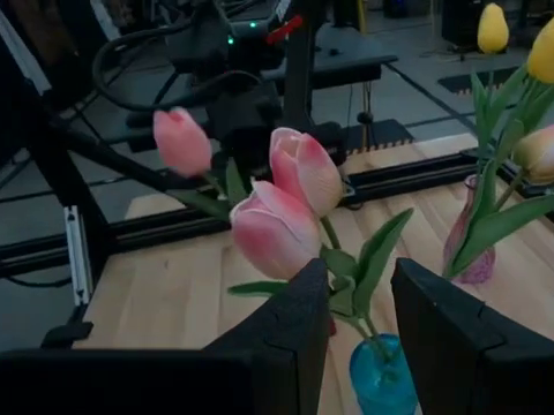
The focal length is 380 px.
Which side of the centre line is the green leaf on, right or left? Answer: left
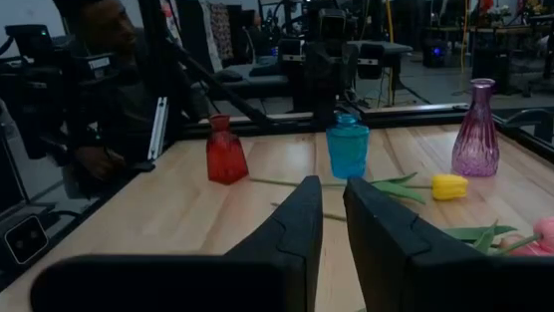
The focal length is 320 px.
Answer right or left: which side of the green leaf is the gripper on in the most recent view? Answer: left
